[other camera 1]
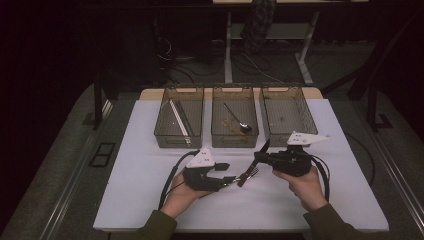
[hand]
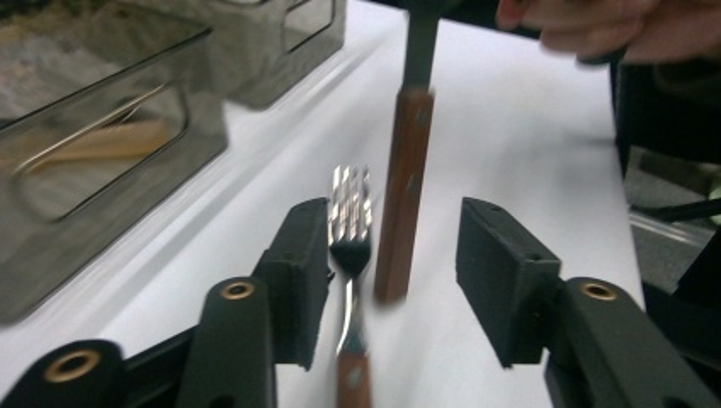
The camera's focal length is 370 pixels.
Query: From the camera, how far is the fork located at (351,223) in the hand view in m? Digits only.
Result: 0.208
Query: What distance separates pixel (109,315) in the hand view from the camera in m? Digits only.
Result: 0.161
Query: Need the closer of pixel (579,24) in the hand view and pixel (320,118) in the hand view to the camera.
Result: pixel (579,24) in the hand view
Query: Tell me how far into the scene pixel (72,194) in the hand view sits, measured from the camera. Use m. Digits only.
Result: 0.155
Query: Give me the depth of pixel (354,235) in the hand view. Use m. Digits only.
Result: 0.201
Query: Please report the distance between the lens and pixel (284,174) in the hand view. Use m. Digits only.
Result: 0.234
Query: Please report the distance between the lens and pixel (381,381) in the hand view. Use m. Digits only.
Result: 0.153
